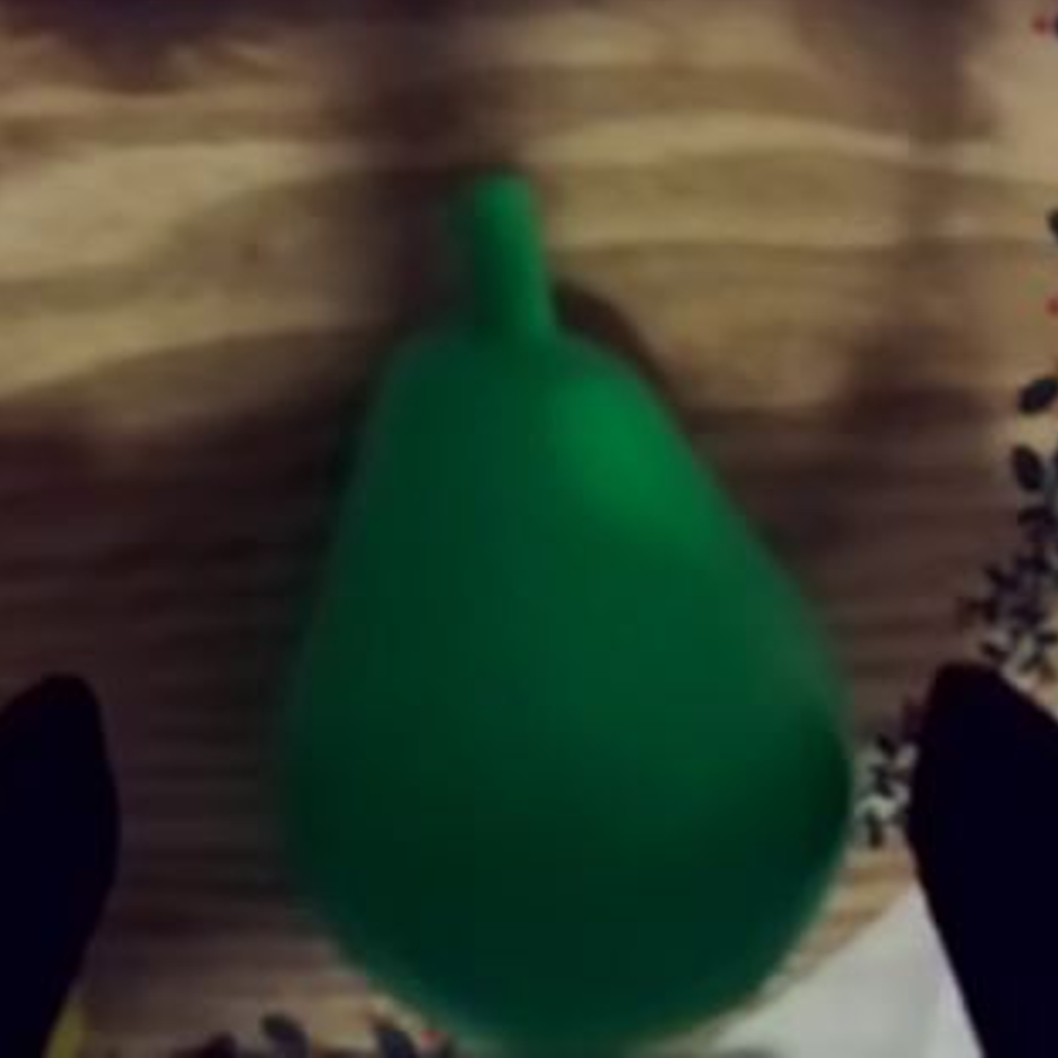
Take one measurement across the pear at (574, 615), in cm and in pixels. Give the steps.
Real size ≈ 5.4 cm
Opposite edges: (284, 811), (734, 509)
Apparent size = sqrt((734 - 284)^2 + (811 - 509)^2) = 542 px
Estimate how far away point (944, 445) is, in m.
0.17
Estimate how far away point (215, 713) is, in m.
0.16
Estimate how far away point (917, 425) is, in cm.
16.6
